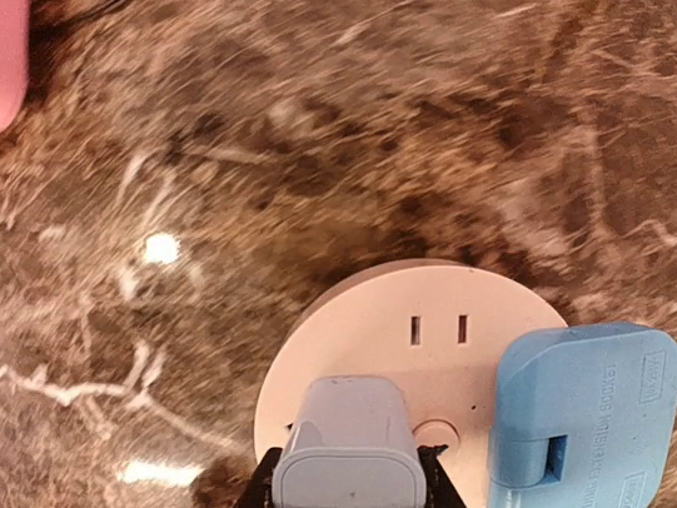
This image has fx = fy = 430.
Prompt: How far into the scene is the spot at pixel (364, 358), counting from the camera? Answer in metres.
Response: Approximately 0.108 m

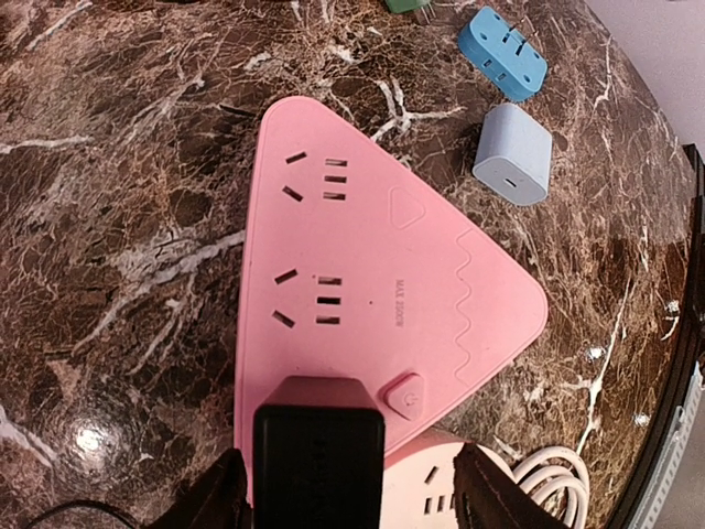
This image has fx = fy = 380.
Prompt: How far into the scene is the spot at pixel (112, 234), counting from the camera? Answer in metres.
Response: Approximately 0.131 m

